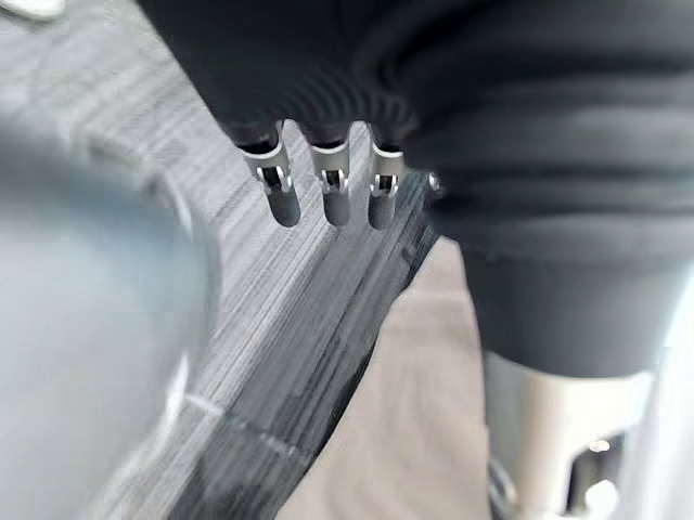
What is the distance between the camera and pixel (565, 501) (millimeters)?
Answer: 66 mm
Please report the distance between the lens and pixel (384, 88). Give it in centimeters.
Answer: 6.3 cm
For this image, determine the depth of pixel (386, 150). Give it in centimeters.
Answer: 13.7 cm
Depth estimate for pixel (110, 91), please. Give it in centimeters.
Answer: 56.7 cm
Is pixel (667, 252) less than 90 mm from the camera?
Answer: yep
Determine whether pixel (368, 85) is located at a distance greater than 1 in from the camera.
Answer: yep
